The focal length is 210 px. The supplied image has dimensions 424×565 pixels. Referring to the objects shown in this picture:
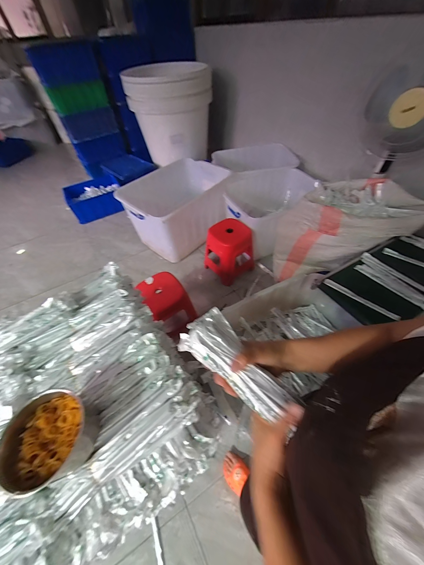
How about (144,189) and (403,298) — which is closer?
(403,298)

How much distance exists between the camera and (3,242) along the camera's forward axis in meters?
1.891

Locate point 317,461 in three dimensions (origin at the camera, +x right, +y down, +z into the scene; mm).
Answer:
(103, 174, 205)

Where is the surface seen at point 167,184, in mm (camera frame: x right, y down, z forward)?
(-351, -765, 1643)

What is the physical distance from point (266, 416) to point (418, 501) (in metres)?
0.180

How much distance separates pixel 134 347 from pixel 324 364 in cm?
38.1

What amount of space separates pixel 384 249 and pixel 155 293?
1169 millimetres

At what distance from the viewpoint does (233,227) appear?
4.561ft

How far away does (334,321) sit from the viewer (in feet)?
3.554

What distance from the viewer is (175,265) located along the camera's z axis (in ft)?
5.287

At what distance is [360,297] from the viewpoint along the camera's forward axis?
2.829 ft

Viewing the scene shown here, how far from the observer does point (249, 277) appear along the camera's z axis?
1508mm

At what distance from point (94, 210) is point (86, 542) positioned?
218.1 cm

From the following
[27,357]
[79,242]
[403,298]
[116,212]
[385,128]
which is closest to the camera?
[27,357]

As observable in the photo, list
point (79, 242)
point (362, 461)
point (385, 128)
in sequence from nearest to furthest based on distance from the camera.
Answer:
point (362, 461) < point (385, 128) < point (79, 242)

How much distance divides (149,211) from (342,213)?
131.1 cm

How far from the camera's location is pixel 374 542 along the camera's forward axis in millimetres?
142

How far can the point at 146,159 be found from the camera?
2340 mm

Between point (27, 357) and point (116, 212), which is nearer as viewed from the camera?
point (27, 357)

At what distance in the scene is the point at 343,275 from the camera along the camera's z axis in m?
0.942

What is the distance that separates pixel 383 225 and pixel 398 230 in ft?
0.216

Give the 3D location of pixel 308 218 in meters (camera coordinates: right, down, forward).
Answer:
(0.479, -0.317, 1.050)

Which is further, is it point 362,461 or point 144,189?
point 144,189
